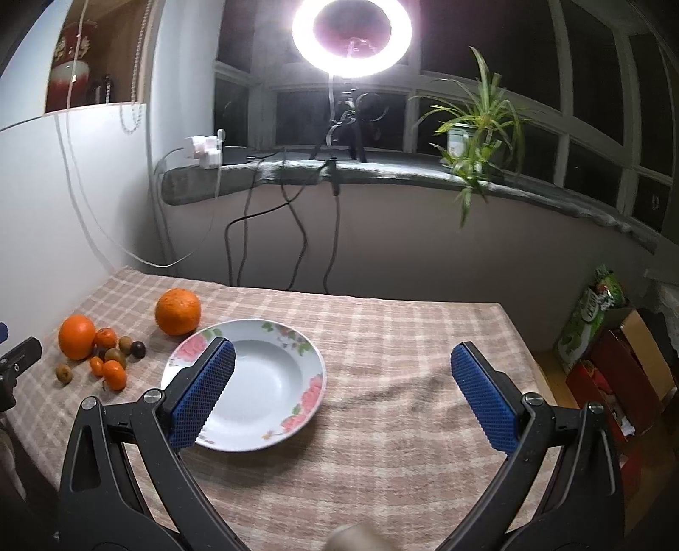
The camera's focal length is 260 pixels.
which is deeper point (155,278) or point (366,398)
Farther: point (155,278)
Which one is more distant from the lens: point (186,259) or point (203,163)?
Point (186,259) is more distant.
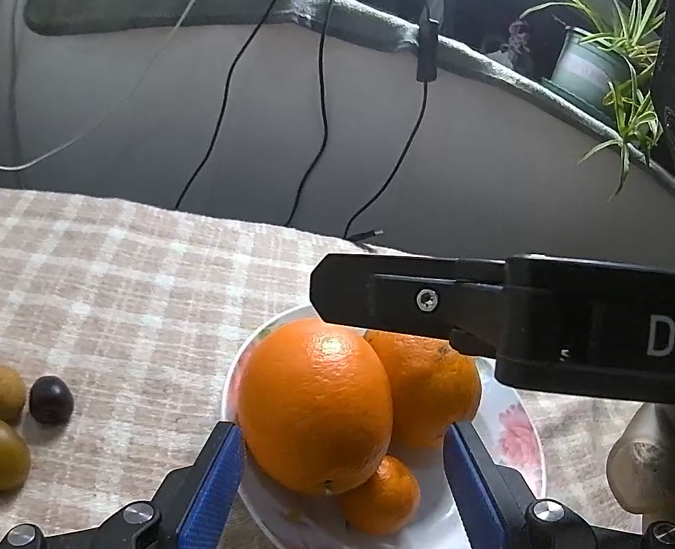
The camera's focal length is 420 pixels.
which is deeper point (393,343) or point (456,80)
Farther: point (456,80)
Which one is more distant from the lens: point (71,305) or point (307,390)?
Point (71,305) is more distant.
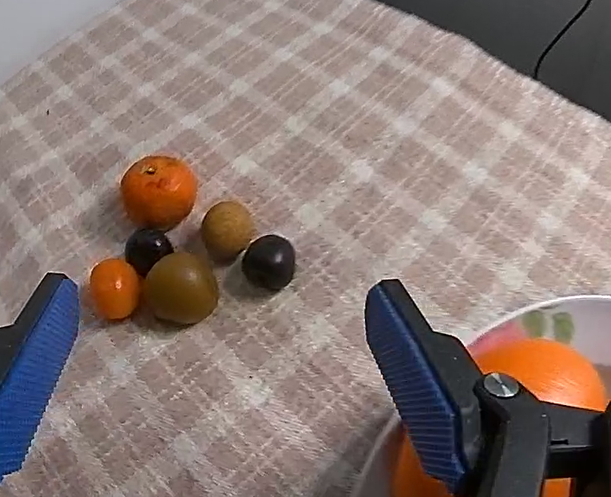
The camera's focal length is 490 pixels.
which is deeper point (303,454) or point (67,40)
Farther: point (67,40)
